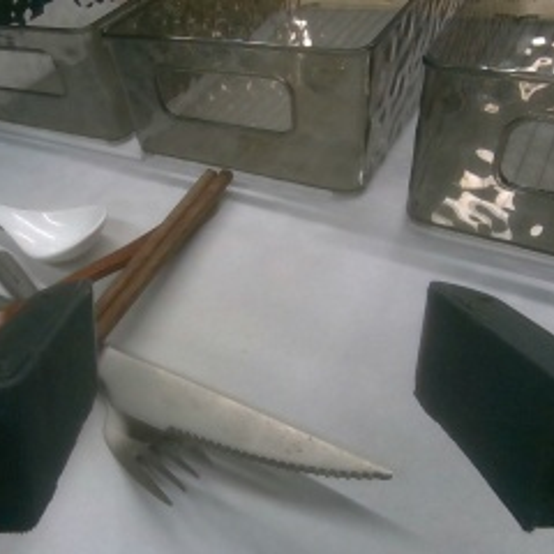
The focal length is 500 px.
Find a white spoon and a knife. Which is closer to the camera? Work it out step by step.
White spoon: at (54, 236), depth ≈ 26.2 cm
Knife: at (167, 400), depth ≈ 17.7 cm
Compare the depths: 17.7 < 26.2
Closer: knife
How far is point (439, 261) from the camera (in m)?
0.221
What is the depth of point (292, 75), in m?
0.230
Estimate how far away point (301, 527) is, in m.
0.156
